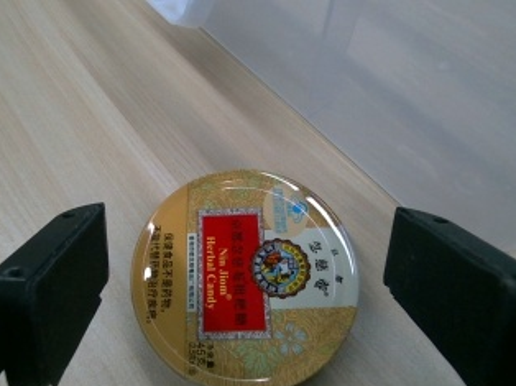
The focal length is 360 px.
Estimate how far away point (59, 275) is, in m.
0.07
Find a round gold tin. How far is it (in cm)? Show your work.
Location: (245, 273)
Edges: (132, 281), (355, 281)
Size in pixels = 355 - 132 = 223 px
Real size ≈ 6.8 cm
Distance = focal length · real size / size in pixels = 360 · 6.8 / 223 = 11.0 cm
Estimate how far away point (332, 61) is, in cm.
17.2
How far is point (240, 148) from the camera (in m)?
0.15
